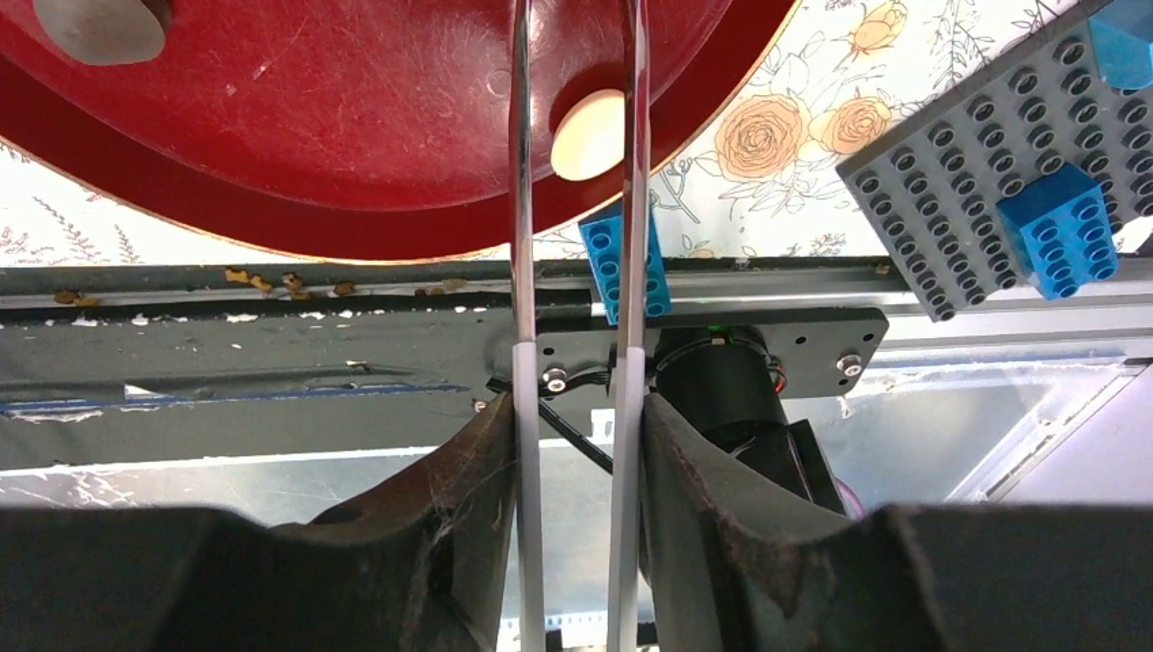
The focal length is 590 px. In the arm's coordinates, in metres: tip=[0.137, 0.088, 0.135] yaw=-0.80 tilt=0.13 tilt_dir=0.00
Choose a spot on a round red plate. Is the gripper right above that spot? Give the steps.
Round red plate: pixel (302, 135)
Spot straight below the gripper: (555, 173)
Error right in the image ≈ -0.096 m
Error up in the image ≈ 0.014 m
Image right, in the arm's axes = (cos(yaw), sin(yaw)) = (cos(-0.80), sin(-0.80)) = (0.697, -0.717)
Image up, in the arm's axes = (-sin(yaw), cos(yaw)) = (0.717, 0.697)
Move = error right · image right + error up · image up = -0.096 · (0.697, -0.717) + 0.014 · (0.717, 0.697) = (-0.057, 0.079) m
Goal = tip + move = (0.137, 0.088) + (-0.057, 0.079) = (0.080, 0.167) m
Length of the move = √((-0.057)² + 0.079²) = 0.097 m
Lined up (within 0.02 m)? 0.097 ≥ 0.02, so no
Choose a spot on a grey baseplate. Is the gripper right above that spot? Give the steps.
Grey baseplate: pixel (1031, 116)
Spot straight below the gripper: (555, 173)
Error right in the image ≈ 0.197 m
Error up in the image ≈ 0.011 m
Image right, in the arm's axes = (cos(yaw), sin(yaw)) = (cos(-0.80), sin(-0.80)) = (0.697, -0.717)
Image up, in the arm's axes = (-sin(yaw), cos(yaw)) = (0.717, 0.697)
Move = error right · image right + error up · image up = 0.197 · (0.697, -0.717) + 0.011 · (0.717, 0.697) = (0.145, -0.134) m
Goal = tip + move = (0.137, 0.088) + (0.145, -0.134) = (0.282, -0.046) m
Length of the move = √(0.145² + (-0.134)²) = 0.197 m
Lined up (within 0.02 m)? 0.197 ≥ 0.02, so no
